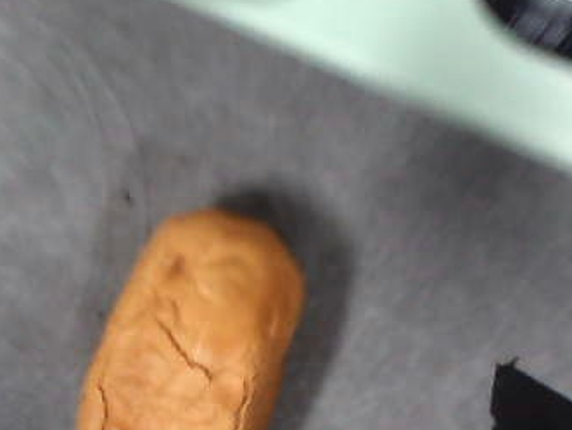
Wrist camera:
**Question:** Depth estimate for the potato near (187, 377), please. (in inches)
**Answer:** About 7.7 in.

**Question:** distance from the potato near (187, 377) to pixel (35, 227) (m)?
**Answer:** About 0.094 m.

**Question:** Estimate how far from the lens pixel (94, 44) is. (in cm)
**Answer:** About 25.4 cm.

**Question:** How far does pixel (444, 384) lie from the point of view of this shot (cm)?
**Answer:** About 22.7 cm.

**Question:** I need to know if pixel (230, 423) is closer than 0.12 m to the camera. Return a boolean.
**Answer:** False

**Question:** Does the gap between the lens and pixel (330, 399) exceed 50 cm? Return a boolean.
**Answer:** False

